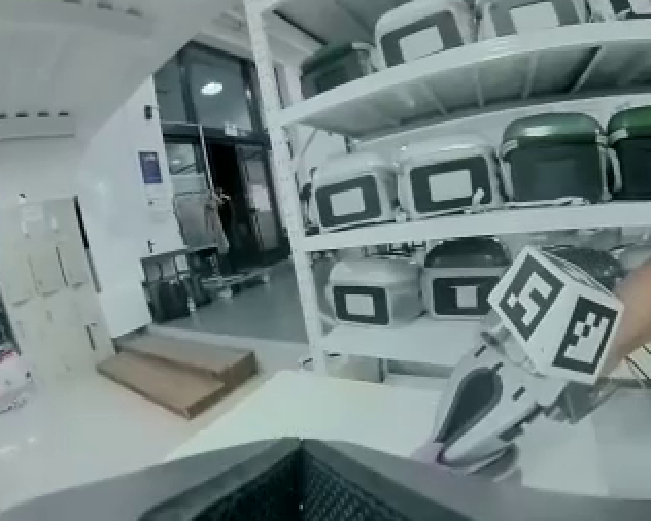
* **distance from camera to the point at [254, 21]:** 0.936 metres
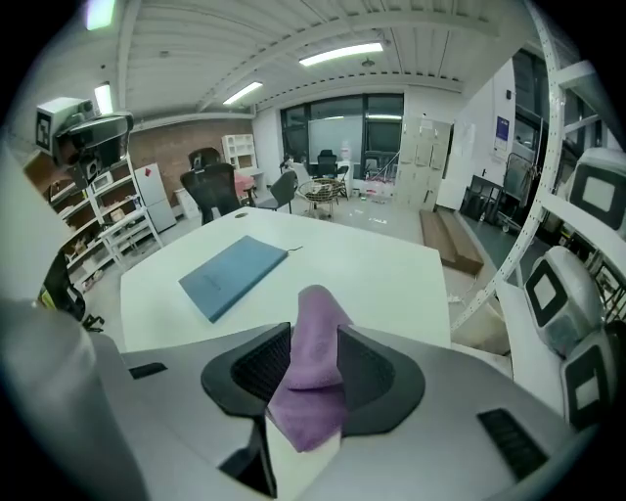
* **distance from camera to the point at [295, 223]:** 0.481 metres
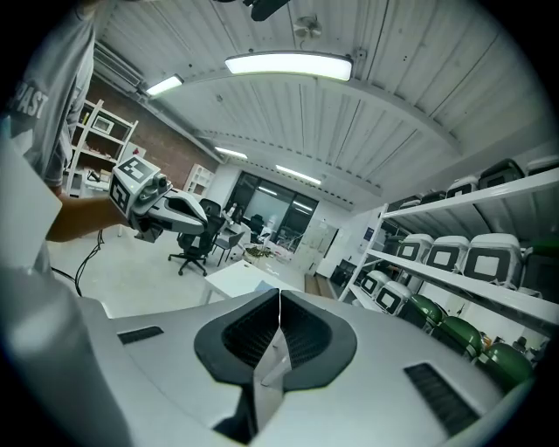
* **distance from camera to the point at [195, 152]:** 4.013 metres
